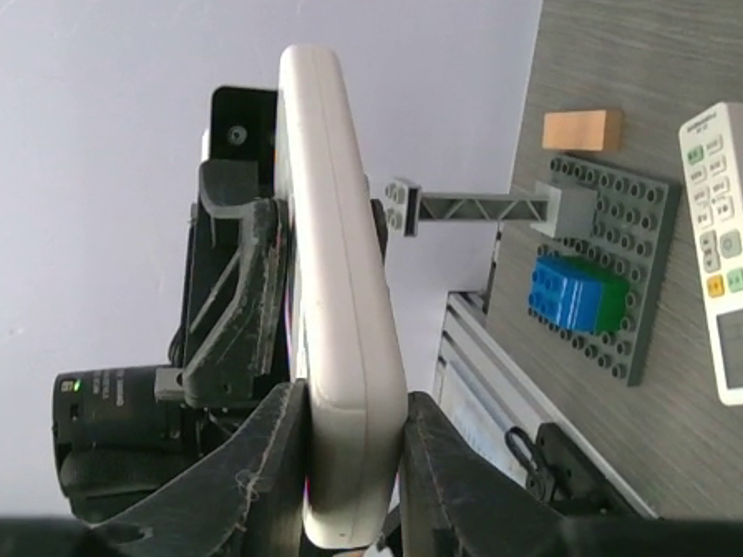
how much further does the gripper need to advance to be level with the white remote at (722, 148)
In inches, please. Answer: 8.2
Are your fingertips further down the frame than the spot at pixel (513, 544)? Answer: no
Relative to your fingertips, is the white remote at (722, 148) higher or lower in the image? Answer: higher
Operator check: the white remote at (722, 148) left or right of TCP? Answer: right
